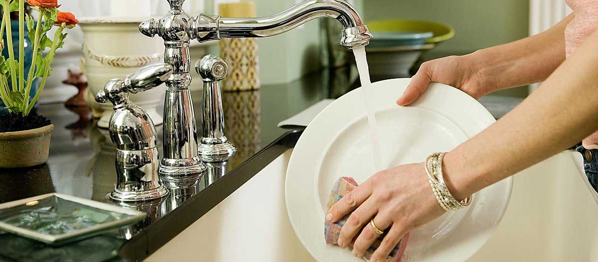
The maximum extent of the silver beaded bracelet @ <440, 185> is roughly 6.2 cm.
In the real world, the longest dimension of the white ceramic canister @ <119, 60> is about 17.1 cm.
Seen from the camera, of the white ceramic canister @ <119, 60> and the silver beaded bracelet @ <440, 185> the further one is the white ceramic canister.
